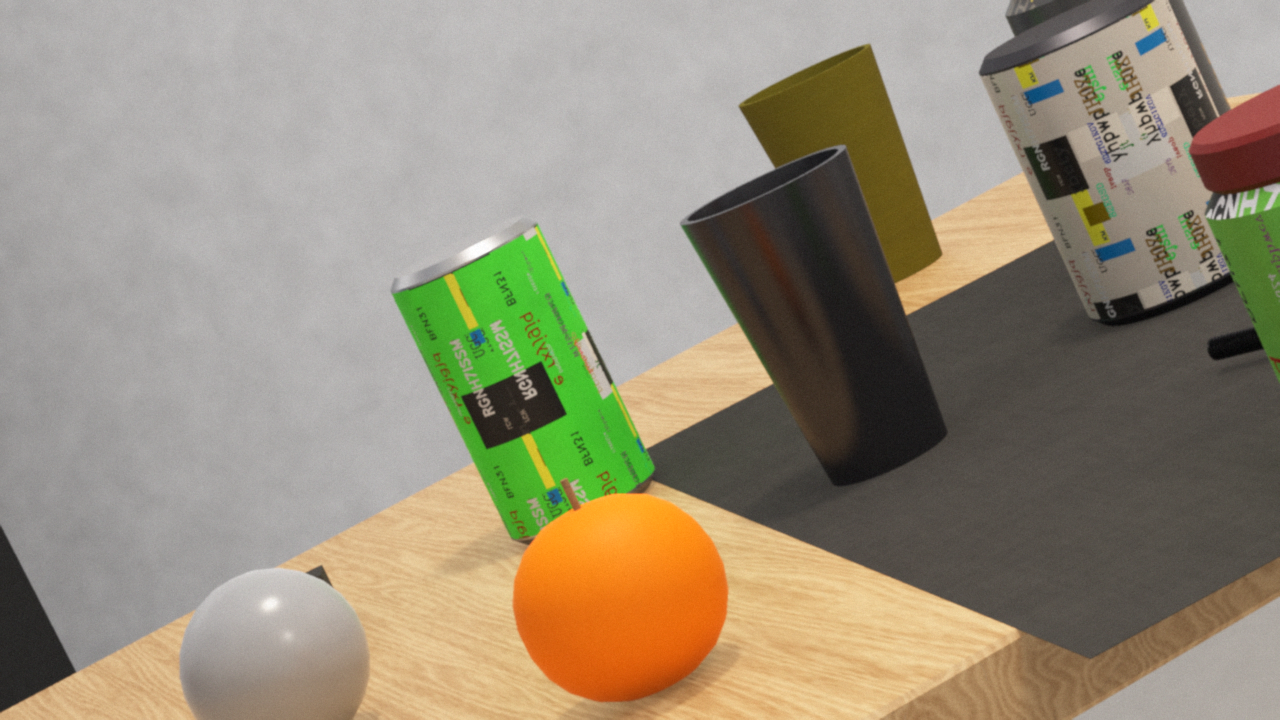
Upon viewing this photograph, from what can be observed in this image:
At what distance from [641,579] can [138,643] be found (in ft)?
2.032

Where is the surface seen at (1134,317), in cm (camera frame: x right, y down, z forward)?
(18.2, -1.6, 114.1)

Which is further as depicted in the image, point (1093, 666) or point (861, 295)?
point (861, 295)

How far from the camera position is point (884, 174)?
4.831 ft

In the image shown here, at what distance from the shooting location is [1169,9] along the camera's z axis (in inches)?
44.80

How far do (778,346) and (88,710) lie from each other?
1.435 ft

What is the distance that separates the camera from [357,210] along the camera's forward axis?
372.2 cm

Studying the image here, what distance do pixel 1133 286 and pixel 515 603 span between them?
0.307 m

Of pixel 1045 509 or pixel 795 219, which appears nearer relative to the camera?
pixel 1045 509

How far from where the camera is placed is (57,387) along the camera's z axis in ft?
12.492

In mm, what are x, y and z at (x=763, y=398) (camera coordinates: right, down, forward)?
(54, 17, 1348)

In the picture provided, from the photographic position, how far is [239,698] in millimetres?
1058

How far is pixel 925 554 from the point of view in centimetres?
96.1

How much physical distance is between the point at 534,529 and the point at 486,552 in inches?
2.00

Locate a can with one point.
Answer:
[521, 375]

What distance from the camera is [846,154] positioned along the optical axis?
1.093 metres

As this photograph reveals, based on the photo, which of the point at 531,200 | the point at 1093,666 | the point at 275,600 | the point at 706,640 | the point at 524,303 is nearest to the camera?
the point at 1093,666

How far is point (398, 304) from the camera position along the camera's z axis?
125.8 centimetres

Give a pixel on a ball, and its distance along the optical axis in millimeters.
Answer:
(274, 651), 1056 millimeters
